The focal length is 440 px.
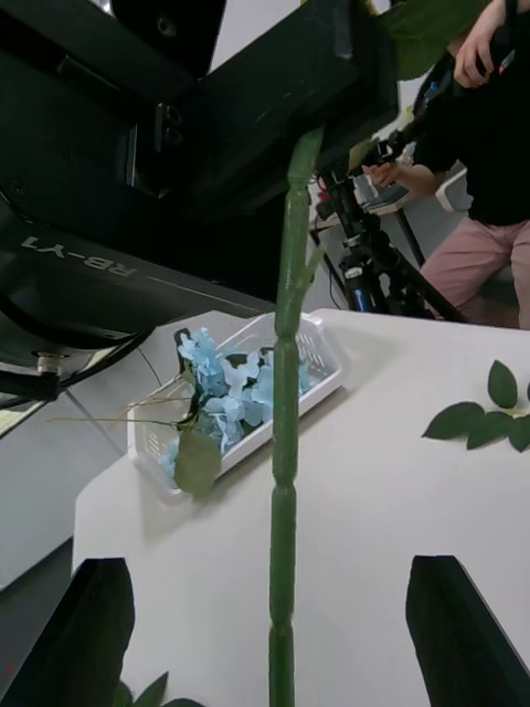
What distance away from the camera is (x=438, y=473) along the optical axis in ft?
1.526

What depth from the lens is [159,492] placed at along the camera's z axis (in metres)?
0.639

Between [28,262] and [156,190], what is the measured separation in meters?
0.039

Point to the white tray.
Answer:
(329, 376)

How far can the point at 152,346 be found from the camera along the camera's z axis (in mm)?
2335

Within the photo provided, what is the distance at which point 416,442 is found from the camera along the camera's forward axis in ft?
1.708

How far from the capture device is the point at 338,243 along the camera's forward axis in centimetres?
236.4

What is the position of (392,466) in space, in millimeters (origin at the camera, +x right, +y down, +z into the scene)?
(157, 132, 510)

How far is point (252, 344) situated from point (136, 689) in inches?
23.40

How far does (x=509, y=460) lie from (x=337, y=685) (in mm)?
261

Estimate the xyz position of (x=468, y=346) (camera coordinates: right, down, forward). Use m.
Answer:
(0.300, -0.012, 0.620)

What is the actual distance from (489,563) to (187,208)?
0.384 metres

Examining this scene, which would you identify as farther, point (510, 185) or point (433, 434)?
point (510, 185)

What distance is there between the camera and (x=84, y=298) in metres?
0.134

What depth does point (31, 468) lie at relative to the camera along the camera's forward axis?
7.413ft

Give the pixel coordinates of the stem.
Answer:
(285,442)

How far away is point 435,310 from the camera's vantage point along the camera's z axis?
112.4cm

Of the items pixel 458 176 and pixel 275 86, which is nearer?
pixel 275 86

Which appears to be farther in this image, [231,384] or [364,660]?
[231,384]
